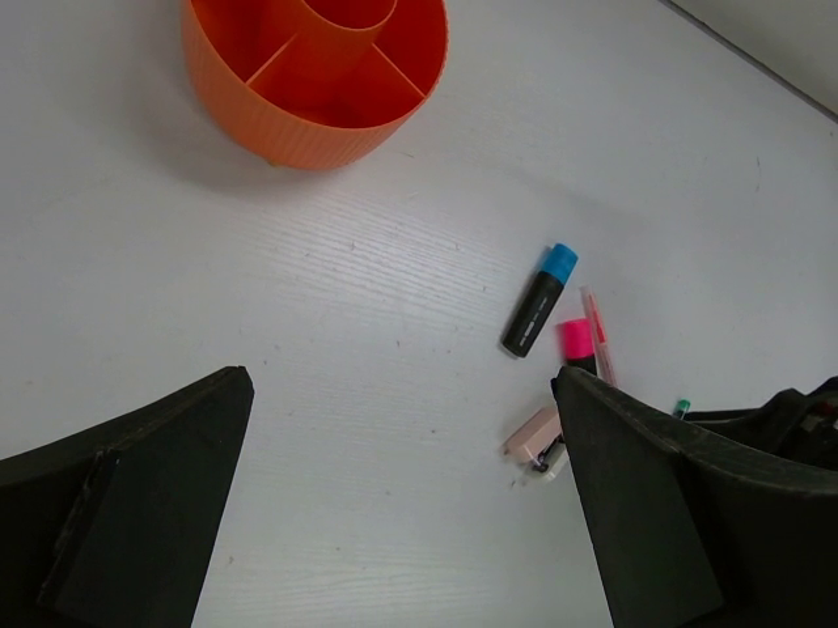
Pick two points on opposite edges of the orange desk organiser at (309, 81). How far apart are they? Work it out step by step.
Real size: about 14.1 cm
Edge pixels: (194, 84), (435, 84)
Size in pixels = 435 - 194 = 241 px
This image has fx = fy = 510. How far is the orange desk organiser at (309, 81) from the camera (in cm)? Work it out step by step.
Depth = focal length * real size / size in pixels = 510 * 14.1 / 241 = 29.8 cm
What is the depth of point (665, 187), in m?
0.53
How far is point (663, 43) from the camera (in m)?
0.54
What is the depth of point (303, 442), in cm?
35.3
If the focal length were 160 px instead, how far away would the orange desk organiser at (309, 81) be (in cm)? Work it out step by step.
Depth = focal length * real size / size in pixels = 160 * 14.1 / 241 = 9.4 cm
